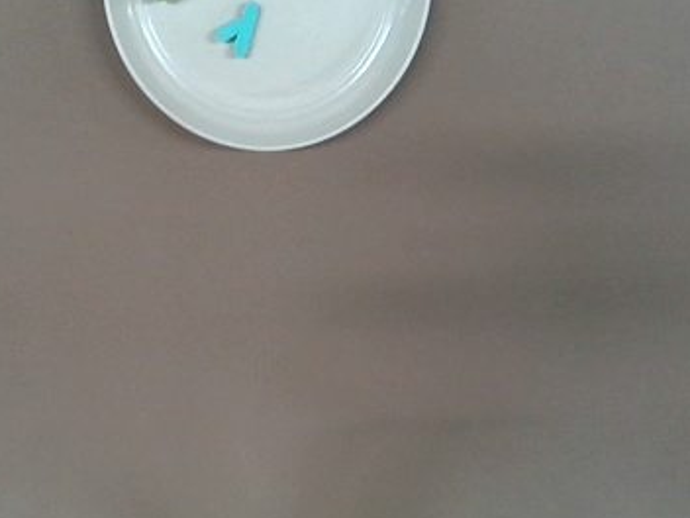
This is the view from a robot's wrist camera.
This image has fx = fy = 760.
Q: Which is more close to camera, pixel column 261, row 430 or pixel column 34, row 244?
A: It's pixel column 34, row 244.
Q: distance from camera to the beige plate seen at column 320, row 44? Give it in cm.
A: It's about 49.5 centimeters away.
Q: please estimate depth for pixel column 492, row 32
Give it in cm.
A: Around 51.1 centimeters.
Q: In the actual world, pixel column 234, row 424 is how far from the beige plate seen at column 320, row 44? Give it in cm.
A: My estimate is 29.8 centimeters.
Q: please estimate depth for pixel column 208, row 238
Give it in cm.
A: Depth: 53.7 centimeters.
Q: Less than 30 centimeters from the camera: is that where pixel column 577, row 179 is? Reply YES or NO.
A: NO
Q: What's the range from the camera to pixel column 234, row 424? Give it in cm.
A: About 59.6 centimeters.
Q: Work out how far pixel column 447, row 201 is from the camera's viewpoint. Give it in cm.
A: That's 54.8 centimeters.
